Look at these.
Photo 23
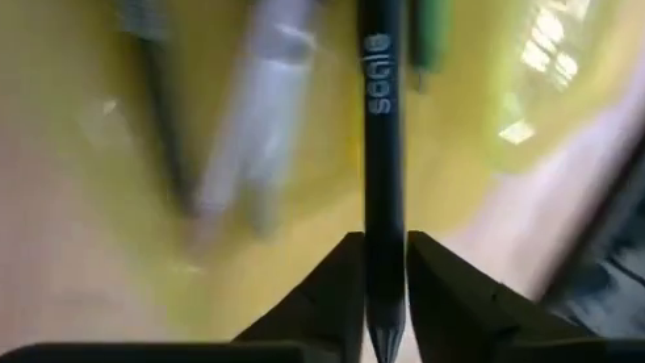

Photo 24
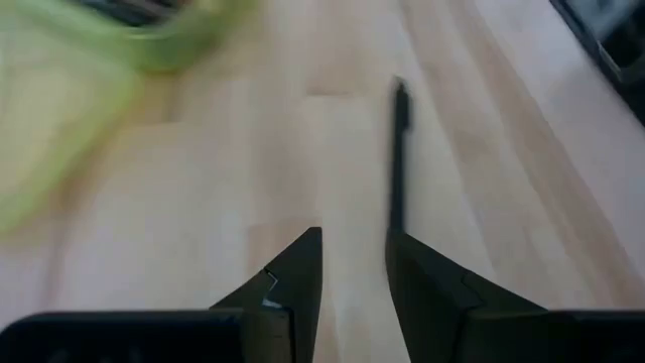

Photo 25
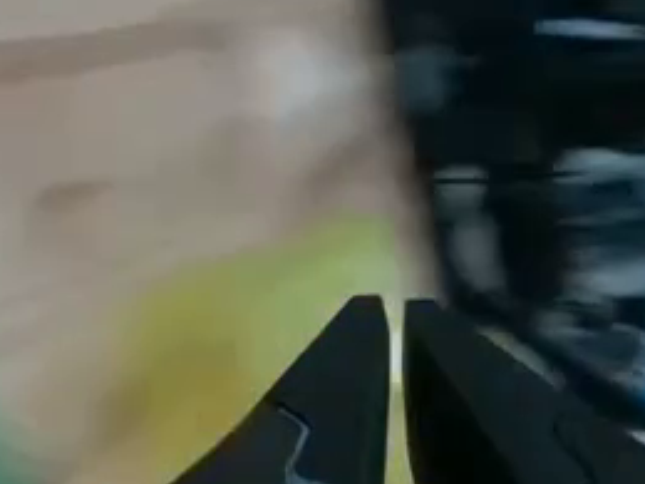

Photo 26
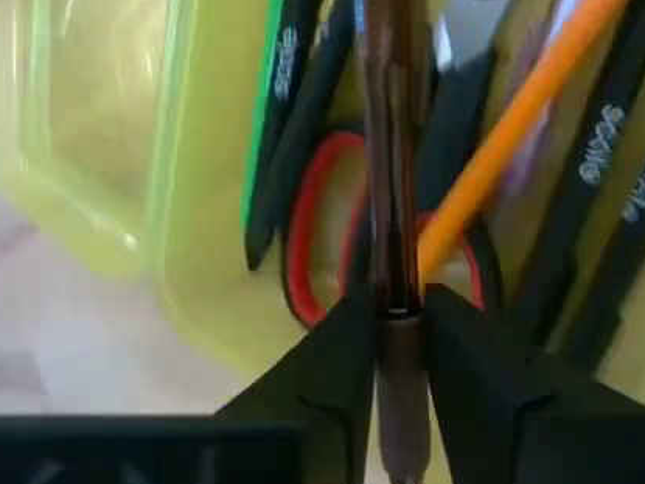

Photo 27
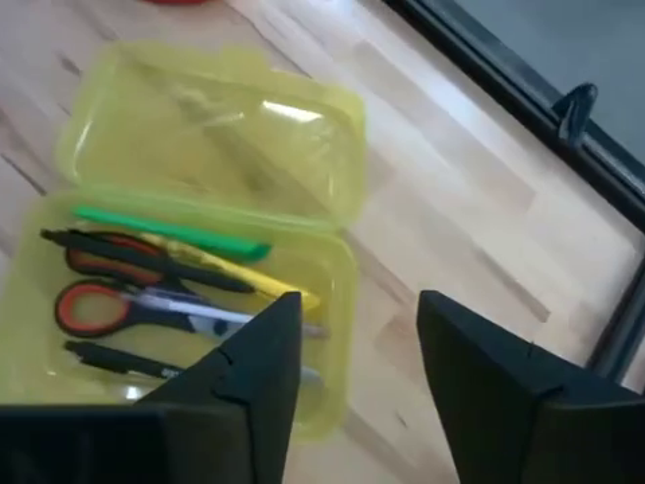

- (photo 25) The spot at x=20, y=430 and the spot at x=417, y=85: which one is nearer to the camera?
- I'd say the spot at x=20, y=430.
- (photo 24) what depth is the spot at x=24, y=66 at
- Maybe 24.0 centimeters.
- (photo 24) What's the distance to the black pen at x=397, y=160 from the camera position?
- I'd say 20.7 centimeters.
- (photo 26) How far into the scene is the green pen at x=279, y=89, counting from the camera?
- It's 14.8 centimeters away.
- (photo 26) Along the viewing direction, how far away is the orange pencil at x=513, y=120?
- It's roughly 11.4 centimeters from the lens.
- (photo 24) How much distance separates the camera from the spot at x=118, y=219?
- About 18.7 centimeters from the camera.
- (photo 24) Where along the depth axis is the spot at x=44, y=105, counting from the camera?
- 22.4 centimeters, roughly.
